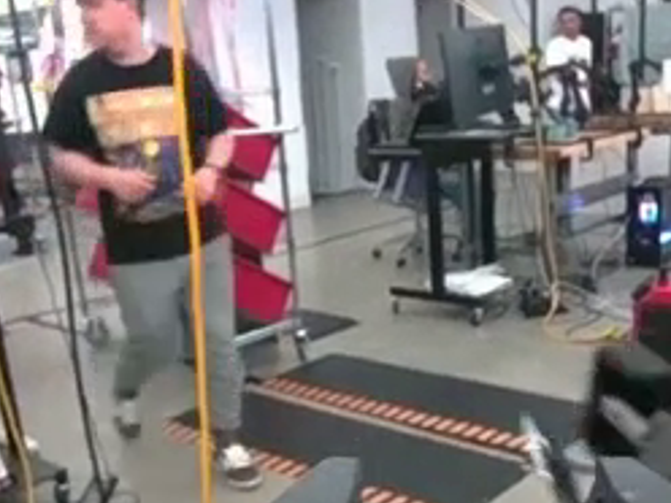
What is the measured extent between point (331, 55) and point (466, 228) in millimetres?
1949

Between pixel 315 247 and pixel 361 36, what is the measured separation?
142.4 cm

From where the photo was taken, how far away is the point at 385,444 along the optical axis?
2.995 meters

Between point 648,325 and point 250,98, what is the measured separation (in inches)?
74.25

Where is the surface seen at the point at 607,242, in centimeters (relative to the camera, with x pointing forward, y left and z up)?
(484.8, -153.1, 5.3)

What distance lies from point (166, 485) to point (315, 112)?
3595 mm

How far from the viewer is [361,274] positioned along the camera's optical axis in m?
5.188

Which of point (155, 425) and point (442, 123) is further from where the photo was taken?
point (442, 123)

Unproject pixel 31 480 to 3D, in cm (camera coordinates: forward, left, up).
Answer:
(276.1, 94.8, -71.8)

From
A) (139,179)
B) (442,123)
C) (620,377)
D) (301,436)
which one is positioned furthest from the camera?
(442,123)

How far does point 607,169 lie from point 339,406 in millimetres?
2528

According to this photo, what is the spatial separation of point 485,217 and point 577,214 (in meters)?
0.661

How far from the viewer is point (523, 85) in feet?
14.374

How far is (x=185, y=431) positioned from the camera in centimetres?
329.3

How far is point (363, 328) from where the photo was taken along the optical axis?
427.6cm

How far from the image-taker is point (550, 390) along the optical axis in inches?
130.53

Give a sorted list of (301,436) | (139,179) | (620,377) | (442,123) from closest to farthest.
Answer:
(620,377)
(139,179)
(301,436)
(442,123)

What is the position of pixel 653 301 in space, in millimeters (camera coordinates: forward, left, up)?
(3365, -1256, -195)

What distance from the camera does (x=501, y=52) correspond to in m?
4.186

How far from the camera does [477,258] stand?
15.043 feet

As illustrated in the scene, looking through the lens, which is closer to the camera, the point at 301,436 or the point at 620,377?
the point at 620,377

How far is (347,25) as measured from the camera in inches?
233.41

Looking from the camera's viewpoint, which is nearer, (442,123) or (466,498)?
(466,498)
